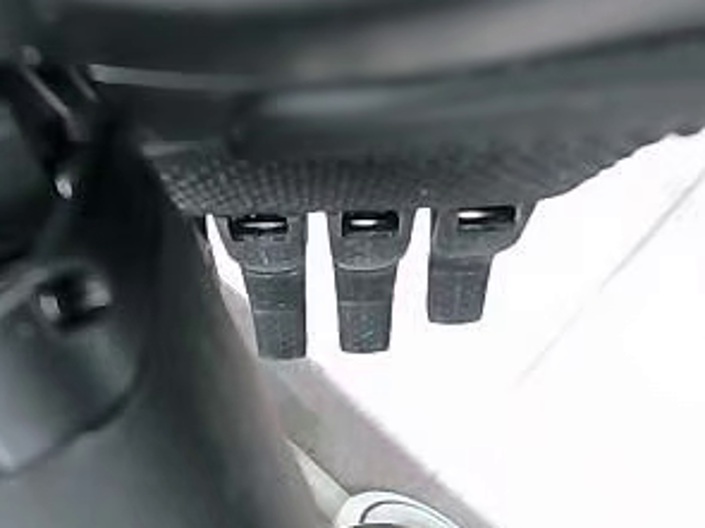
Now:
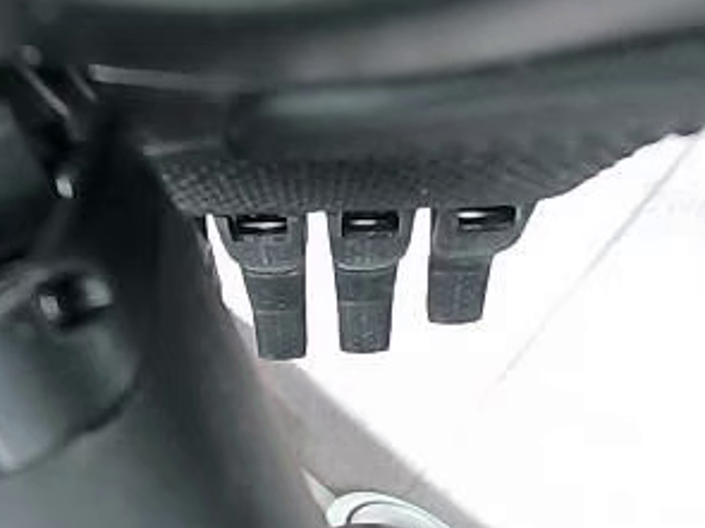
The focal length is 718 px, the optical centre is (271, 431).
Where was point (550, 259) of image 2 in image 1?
[572, 265]
